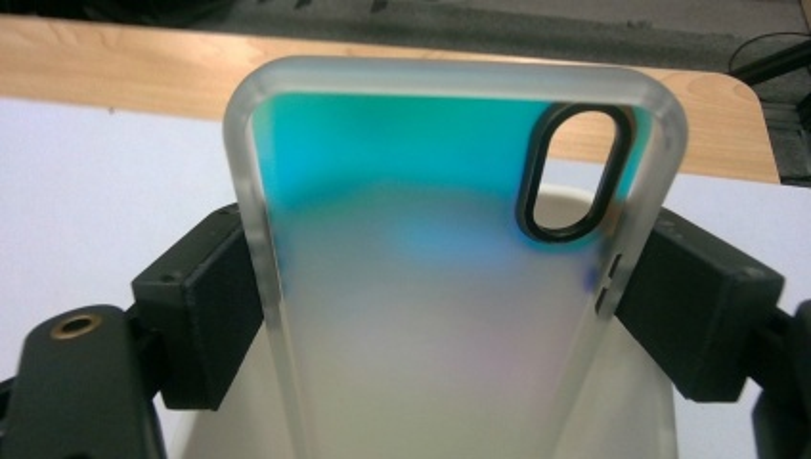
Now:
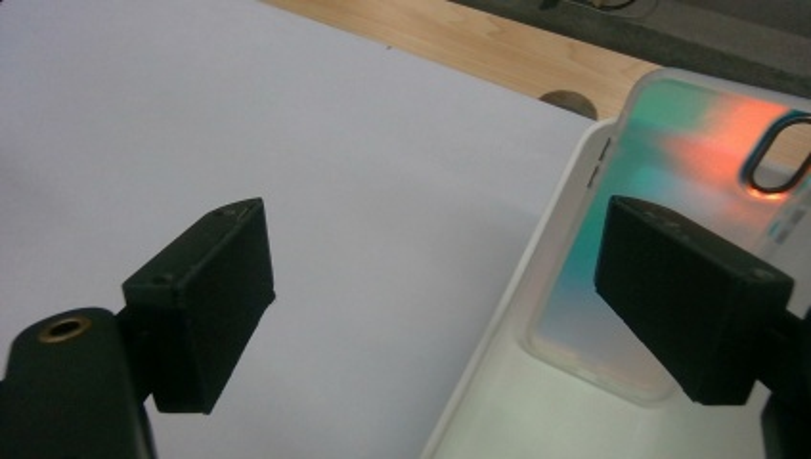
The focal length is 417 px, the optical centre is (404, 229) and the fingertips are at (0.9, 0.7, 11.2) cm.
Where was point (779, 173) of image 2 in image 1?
[571, 200]
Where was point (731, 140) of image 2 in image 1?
[483, 165]
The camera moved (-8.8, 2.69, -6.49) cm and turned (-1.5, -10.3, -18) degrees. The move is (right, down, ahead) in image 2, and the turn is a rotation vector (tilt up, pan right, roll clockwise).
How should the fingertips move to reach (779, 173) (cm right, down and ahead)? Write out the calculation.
Match in image 1: (571, 200)
Lens distortion: small
Corrected for the turn = (571, 200) rotated by (1.5, 10.3, 18) degrees = (667, 257)
Disparity in x = 667 − 779 = -112 px
Pixels from centre = 667 − 404 = 263 px
Depth = (focal length × move right − pixels from centre × move ahead) ÷ disparity = (417 × (-8.8) − 263 × (-6.49)) ÷ (-112) = (-3669.6 − (-1706.87)) ÷ (-112) = -1962.73 ÷ (-112) = 17.5 cm
Right of the camera ≈ 15.9 cm
Down from the camera ≈ -2.4 cm
From the fingertips = (right, down, depth) − fingertips = (15.9, -2.4, 17.5) − (0.9, 0.7, 11.2) = (15.0, -3.1, 6.3) cm
Between the fingers? no
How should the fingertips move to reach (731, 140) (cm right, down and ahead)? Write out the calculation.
Match in image 1: (483, 165)
Lens distortion: small
Corrected for the turn = (483, 165) rotated by (1.5, 10.3, 18) degrees = (583, 191)
Disparity in x = 583 − 731 = -148 px
Pixels from centre = 583 − 404 = 179 px
Depth = (focal length × move right − pixels from centre × move ahead) ÷ disparity = (417 × (-8.8) − 179 × (-6.49)) ÷ (-148) = (-3669.6 − (-1161.71)) ÷ (-148) = -2507.89 ÷ (-148) = 16.9 cm
Right of the camera ≈ 13.4 cm
Down from the camera ≈ -3.7 cm
From the fingertips = (right, down, depth) − fingertips = (13.4, -3.7, 16.9) − (0.9, 0.7, 11.2) = (12.5, -4.4, 5.7) cm
Between the fingers? no
